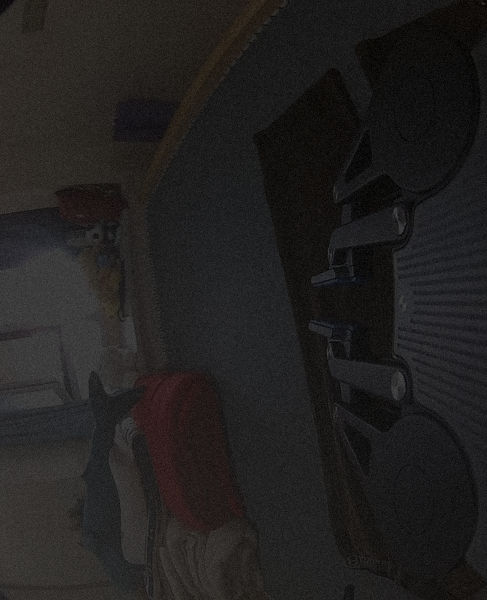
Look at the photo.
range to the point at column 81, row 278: 1293 millimeters
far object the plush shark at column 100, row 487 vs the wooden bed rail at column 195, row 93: The plush shark
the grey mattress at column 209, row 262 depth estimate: 792 millimeters
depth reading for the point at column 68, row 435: 1357 millimeters
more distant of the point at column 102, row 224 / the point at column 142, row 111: The point at column 102, row 224
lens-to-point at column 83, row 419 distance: 1422 millimeters
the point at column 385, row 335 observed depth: 345 millimeters
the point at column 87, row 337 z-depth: 1761 millimeters
